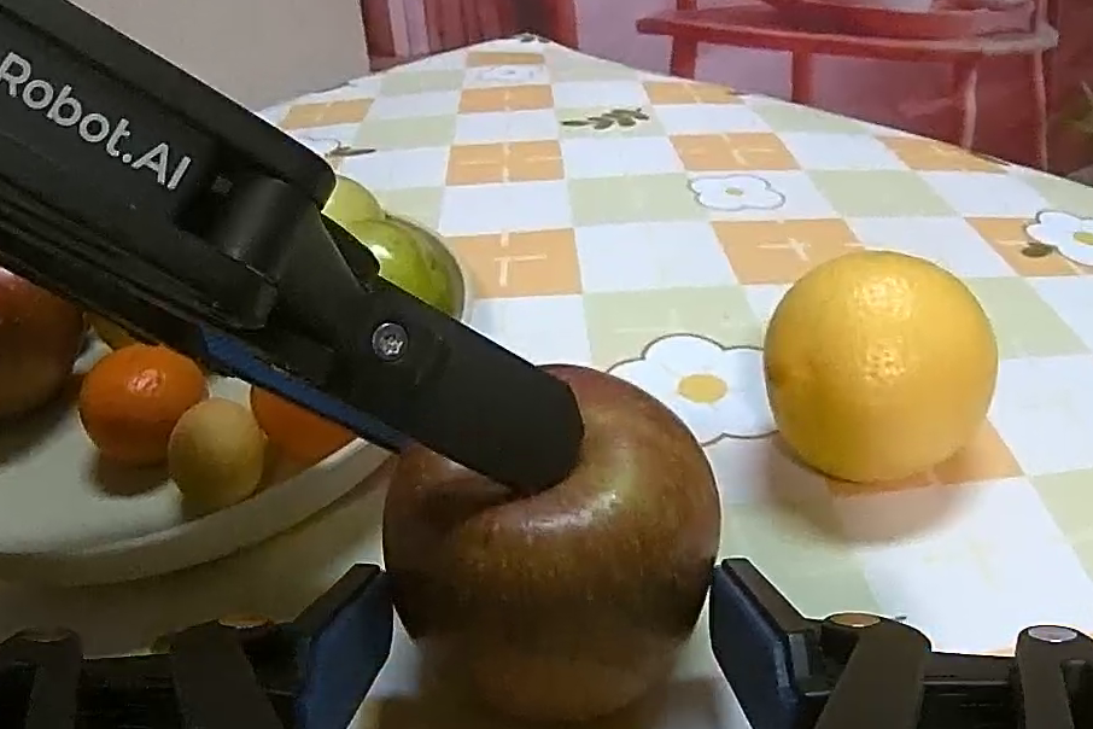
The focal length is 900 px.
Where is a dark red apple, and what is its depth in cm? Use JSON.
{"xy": [562, 599], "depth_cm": 12.4}
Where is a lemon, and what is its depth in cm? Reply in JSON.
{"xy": [883, 354], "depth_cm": 18.9}
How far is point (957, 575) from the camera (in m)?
0.19
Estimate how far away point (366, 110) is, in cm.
52.1
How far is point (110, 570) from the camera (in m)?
0.18
